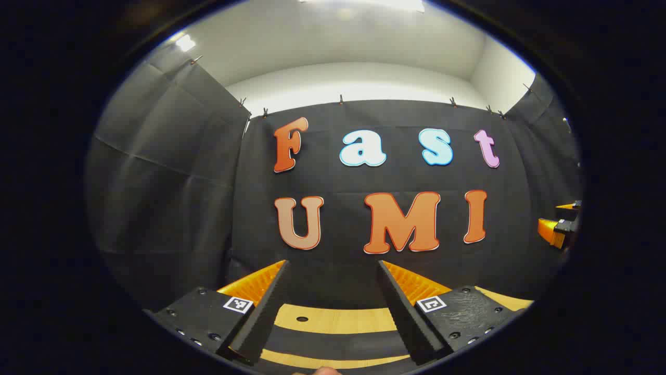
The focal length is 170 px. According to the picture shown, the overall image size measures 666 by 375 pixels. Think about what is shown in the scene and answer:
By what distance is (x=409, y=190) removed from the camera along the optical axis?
63.5 centimetres

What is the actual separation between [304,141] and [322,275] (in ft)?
2.44

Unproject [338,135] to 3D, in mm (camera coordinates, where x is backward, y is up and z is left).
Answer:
(-765, 306, -35)

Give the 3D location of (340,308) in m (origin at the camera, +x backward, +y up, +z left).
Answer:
(-0.618, -0.644, -0.045)

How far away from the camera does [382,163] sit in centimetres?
68.5

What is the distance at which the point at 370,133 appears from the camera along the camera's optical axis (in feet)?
2.38

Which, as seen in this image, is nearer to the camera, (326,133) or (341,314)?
(341,314)

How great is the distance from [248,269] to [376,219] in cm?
77.9

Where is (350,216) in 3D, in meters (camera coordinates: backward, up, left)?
(-0.684, -0.119, -0.080)

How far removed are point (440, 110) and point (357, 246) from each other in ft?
2.91

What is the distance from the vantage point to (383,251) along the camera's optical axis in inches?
24.50

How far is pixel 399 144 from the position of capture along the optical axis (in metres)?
0.68

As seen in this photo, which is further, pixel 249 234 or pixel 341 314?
pixel 249 234

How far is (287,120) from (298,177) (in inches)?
16.33

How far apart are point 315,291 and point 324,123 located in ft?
3.12

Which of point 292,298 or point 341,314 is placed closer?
point 341,314

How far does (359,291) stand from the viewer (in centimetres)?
61.8

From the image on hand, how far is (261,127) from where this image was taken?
92.2cm

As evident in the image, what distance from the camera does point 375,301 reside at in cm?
59.0

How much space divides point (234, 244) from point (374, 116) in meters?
1.11

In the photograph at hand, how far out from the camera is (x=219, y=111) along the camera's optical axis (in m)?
0.75
